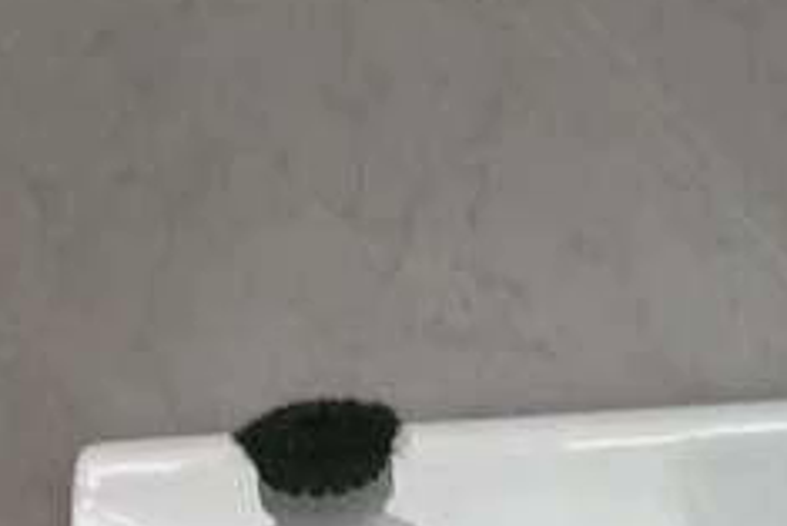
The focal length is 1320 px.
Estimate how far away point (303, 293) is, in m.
0.473
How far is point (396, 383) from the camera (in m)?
0.481
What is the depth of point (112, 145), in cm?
46.2
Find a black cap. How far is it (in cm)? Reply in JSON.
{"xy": [319, 447], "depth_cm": 24.9}
